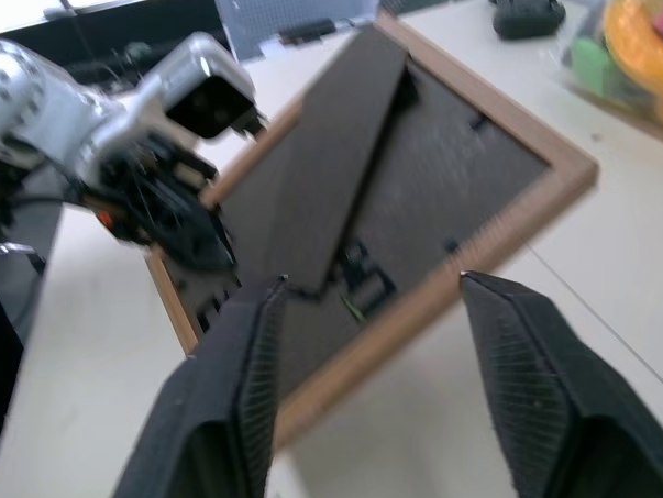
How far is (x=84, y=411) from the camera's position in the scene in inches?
12.00

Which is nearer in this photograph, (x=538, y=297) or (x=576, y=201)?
(x=538, y=297)

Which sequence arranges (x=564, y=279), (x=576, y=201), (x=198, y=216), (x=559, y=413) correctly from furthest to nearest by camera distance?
(x=564, y=279) → (x=198, y=216) → (x=576, y=201) → (x=559, y=413)

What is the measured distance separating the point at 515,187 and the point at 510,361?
0.326 feet

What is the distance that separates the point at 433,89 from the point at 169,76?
0.148 meters

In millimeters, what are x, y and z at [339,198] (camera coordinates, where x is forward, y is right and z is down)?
(193, 3, -23)

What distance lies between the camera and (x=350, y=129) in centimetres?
20.2

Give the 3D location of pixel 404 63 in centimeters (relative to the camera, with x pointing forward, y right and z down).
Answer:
(20.1, 3.4, -8.7)

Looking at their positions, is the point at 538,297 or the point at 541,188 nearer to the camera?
the point at 538,297

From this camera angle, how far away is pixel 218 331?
7.3 cm

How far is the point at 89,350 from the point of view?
1.131ft

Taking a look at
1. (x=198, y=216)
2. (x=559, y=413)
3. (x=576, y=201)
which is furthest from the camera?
(x=198, y=216)

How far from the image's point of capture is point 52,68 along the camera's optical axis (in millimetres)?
265

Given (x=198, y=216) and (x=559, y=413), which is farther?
(x=198, y=216)

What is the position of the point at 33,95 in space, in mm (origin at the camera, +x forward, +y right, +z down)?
(248, -173, -90)

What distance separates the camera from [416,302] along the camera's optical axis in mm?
164

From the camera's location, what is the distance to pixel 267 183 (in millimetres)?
220

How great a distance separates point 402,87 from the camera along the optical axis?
7.97 inches

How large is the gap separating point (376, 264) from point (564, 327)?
0.357ft

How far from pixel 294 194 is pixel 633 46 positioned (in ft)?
1.314

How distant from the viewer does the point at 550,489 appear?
65 mm

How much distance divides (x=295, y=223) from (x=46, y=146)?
159 millimetres

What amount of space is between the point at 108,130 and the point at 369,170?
0.470ft
